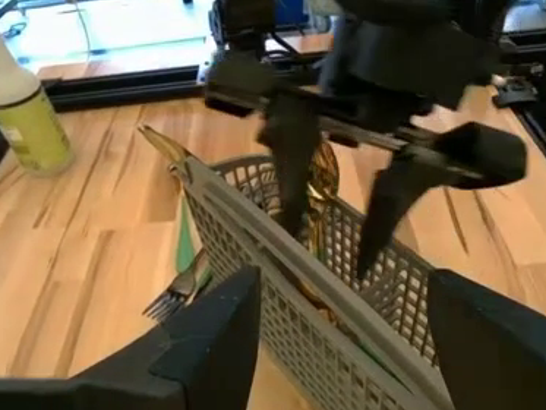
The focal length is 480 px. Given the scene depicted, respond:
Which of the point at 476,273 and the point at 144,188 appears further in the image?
the point at 144,188

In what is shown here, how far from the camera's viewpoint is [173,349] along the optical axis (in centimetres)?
6.8

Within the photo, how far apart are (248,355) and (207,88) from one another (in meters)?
0.192

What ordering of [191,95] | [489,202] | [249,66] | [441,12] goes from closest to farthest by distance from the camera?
1. [441,12]
2. [249,66]
3. [489,202]
4. [191,95]

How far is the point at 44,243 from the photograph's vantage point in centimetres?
55.7

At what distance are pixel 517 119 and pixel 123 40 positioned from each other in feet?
8.643

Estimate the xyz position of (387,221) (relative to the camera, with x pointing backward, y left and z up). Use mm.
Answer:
(-277, -67, -10)

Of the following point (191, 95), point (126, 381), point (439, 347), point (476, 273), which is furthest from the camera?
point (191, 95)

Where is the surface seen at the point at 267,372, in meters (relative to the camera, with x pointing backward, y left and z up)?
(-0.404, 0.005, -0.144)

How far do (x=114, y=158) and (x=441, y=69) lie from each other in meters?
0.540

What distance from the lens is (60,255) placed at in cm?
53.9

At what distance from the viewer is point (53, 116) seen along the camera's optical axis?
63.0cm

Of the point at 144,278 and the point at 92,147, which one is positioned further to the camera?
the point at 92,147

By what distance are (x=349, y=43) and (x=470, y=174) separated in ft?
0.358

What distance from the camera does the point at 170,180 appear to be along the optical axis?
61.9cm

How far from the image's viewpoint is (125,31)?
9.545ft

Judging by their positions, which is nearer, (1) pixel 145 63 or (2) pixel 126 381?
(2) pixel 126 381

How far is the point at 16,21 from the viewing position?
316.4 centimetres

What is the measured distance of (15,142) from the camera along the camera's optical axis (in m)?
0.615

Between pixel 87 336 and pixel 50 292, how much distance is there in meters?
0.080

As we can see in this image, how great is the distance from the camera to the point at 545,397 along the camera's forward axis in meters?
0.060

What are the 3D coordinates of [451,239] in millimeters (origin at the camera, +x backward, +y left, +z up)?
(-492, -189, -36)

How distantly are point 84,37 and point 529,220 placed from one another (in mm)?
2986
